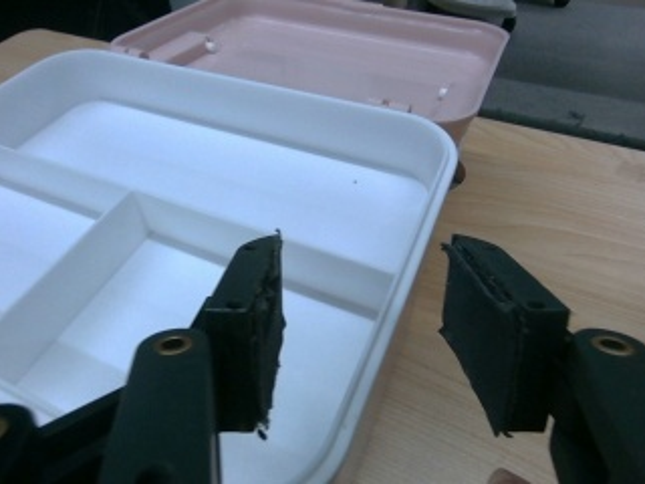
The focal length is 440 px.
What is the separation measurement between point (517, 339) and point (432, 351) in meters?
0.193

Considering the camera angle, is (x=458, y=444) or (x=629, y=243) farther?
(x=629, y=243)

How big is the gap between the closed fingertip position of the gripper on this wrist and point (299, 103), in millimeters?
138

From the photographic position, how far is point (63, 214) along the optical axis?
0.220 m

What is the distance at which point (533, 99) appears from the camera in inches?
55.63

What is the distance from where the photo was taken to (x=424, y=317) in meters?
0.268

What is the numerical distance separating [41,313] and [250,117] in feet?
0.452

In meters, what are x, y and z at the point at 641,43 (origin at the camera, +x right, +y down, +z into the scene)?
(1.191, -0.741, 1.605)

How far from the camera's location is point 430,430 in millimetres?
226

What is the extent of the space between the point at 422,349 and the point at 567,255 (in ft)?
0.414

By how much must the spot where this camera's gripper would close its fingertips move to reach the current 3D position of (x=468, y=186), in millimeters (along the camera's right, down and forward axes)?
(104, -50, 227)

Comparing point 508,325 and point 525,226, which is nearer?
point 508,325

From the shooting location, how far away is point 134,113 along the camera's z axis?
0.263 metres

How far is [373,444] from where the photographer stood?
0.733 ft

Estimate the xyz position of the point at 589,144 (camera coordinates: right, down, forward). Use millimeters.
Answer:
(225, -83, 364)

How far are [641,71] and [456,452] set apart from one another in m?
1.778

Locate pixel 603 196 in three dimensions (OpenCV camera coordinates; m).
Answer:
(0.212, -0.034, 0.325)

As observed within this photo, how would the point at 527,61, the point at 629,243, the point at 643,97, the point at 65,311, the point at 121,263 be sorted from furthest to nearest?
1. the point at 527,61
2. the point at 643,97
3. the point at 629,243
4. the point at 121,263
5. the point at 65,311

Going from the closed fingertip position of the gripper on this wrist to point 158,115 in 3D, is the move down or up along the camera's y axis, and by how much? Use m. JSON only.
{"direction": "up", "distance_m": 0.081}

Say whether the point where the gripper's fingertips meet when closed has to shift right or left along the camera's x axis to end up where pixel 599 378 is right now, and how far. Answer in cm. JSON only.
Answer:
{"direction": "right", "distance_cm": 2.7}

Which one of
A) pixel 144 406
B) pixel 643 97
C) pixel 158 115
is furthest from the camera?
pixel 643 97

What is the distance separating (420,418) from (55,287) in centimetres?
18.4

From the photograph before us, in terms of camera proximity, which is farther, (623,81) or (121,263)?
(623,81)

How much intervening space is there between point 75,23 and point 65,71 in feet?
4.487

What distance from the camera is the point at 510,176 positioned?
0.345 metres

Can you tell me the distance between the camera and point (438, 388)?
0.240 m

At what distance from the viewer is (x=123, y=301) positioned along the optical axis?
0.191m
